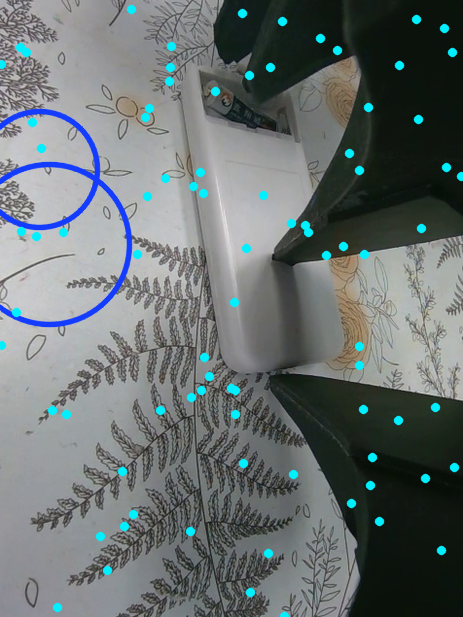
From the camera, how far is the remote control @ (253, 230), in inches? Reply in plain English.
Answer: 5.9 inches or so.
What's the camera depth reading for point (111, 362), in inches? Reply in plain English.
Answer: The depth is 5.0 inches.
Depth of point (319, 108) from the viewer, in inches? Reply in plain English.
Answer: 8.7 inches.
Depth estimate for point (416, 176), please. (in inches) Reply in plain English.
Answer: Close to 2.3 inches.
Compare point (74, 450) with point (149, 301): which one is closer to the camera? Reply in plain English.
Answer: Going with point (74, 450).
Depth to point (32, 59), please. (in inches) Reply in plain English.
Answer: The camera is 5.6 inches from point (32, 59).
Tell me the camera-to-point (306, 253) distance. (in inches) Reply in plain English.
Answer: It's roughly 5.0 inches from the lens.
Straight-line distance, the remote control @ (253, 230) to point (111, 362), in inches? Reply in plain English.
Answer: Best guess: 2.8 inches.
